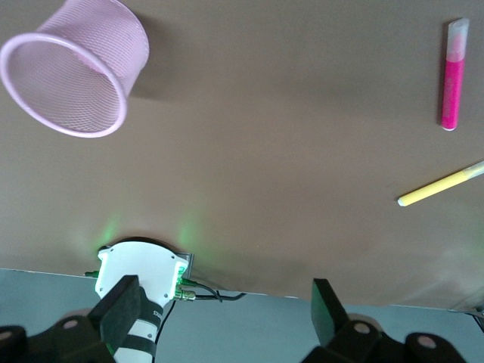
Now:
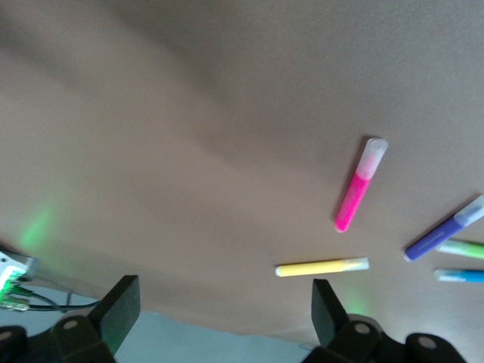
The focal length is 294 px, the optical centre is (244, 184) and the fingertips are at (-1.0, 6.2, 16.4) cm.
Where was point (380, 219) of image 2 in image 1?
out of view
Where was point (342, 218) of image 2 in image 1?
[448, 115]
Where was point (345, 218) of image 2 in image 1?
[451, 112]
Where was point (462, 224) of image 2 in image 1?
out of view
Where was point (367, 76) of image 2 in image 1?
out of view
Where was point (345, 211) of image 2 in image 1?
[448, 105]
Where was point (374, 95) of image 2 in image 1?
out of view
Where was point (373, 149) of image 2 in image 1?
[456, 29]
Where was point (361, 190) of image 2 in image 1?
[457, 75]
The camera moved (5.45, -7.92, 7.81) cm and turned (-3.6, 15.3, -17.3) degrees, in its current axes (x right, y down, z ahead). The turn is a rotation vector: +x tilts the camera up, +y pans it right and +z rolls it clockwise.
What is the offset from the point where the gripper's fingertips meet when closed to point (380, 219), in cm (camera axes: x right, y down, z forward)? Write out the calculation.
In image 1: out of view, so can't triangulate
Estimated depth ≈ 32.1 cm
Right of the camera ≈ 15.0 cm
Down from the camera ≈ 3.9 cm
From the fingertips = (right, down, depth) − fingertips = (15.0, 3.9, 32.1) − (-1.0, 6.2, 16.4) = (16.0, -2.3, 15.7) cm
Is that point where the fingertips would close? no
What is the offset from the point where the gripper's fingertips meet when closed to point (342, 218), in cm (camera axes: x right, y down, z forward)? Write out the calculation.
In image 1: (448, 115)
Lens distortion: small
Without the rotation = (448, 115) rotated by (3.6, -15.3, 17.3) degrees = (362, 151)
Disparity in y = 151 − 218 = -67 px
Pixels from centre = 151 − 184 = -33 px
Depth = (focal length × move down − pixels from centre × move ahead) / disparity = (294 × (-7.92) − (-33) × 7.81) / (-67) = (-2328.48 − (-257.73)) / (-67) = -2070.75 / (-67) = 30.9 cm
Right of the camera = (x − centre x) × depth / focal length = (342 − 244) × 30.9 / 294 = 10.3 cm
Down from the camera = (y − centre y) × depth / focal length = (218 − 184) × 30.9 / 294 = 3.6 cm
From the fingertips = (right, down, depth) − fingertips = (10.3, 3.6, 30.9) − (-1.0, 6.2, 16.4) = (11.3, -2.6, 14.5) cm
Is that point where the fingertips would close? no
